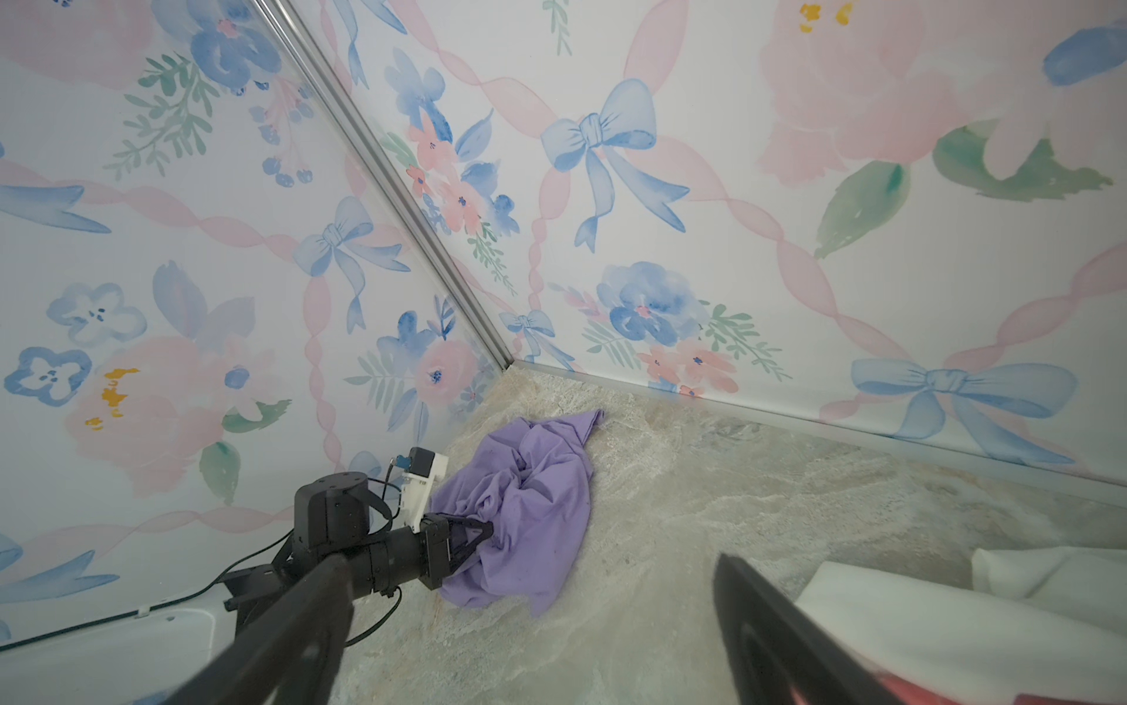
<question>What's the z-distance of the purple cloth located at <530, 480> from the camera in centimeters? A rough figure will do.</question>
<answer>about 57 cm</answer>
